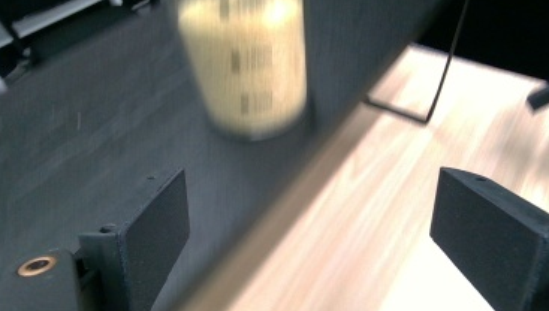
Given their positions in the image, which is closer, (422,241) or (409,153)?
(422,241)

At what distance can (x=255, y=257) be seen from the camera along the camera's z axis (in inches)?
15.67

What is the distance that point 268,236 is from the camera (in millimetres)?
414

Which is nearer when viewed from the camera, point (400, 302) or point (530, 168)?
point (400, 302)

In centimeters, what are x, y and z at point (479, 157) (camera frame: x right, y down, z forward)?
(29.1, 0.3, 45.1)

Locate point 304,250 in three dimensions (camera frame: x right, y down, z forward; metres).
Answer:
(0.037, 0.116, 0.395)

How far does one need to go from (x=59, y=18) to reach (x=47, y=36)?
0.331 feet

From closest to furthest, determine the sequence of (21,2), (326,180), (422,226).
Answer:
(422,226)
(326,180)
(21,2)

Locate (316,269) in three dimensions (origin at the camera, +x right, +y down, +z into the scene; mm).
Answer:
(49, 134, 376)

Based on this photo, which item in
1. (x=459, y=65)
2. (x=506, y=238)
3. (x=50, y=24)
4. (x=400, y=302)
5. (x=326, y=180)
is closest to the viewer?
(x=506, y=238)

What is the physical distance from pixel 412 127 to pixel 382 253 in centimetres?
22.5

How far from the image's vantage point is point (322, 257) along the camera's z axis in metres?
0.39

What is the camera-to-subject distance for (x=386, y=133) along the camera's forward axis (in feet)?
1.67

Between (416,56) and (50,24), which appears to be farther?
(50,24)

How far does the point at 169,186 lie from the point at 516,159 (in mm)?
504

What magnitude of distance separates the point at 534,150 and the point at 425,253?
0.24 meters

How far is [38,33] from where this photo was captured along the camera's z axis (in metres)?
1.36

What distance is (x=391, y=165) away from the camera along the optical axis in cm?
46.4

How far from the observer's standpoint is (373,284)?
355 millimetres

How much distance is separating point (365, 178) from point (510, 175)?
0.624ft

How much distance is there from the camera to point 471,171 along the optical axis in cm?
43.7

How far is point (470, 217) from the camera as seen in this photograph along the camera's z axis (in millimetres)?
84

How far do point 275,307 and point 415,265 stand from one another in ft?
0.54
